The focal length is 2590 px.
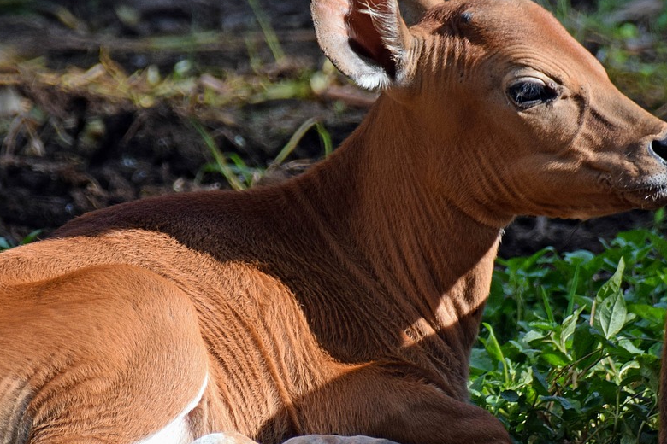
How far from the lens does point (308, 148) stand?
1284 cm

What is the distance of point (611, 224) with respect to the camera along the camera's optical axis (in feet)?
37.8

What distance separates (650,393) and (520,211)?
834 millimetres

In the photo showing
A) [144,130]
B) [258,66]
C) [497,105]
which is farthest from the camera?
[258,66]

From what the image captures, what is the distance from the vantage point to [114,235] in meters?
7.89

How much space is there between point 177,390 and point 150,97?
7.48m

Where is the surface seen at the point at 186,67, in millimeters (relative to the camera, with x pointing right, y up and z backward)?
(-872, 918, -15406)

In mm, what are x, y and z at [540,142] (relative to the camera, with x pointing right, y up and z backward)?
(614, 238, -7725)

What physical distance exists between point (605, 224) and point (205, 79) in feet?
13.2

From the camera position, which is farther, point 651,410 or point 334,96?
point 334,96

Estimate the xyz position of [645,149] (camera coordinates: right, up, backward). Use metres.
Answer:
(0.90, 0.21, -7.54)

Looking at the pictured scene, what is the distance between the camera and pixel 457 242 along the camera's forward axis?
822 centimetres

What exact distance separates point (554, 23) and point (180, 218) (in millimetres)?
1317

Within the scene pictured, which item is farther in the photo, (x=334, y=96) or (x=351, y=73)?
(x=334, y=96)

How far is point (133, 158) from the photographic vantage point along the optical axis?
1252 centimetres

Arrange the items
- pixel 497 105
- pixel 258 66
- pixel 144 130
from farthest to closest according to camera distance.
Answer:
pixel 258 66
pixel 144 130
pixel 497 105

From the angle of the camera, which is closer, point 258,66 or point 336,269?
point 336,269

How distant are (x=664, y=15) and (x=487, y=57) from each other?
855 centimetres

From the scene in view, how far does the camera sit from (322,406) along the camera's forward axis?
7686 millimetres

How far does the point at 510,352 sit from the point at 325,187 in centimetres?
105

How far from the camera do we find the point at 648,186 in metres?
7.53

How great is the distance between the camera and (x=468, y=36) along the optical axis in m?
7.91

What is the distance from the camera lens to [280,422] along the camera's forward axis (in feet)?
25.3
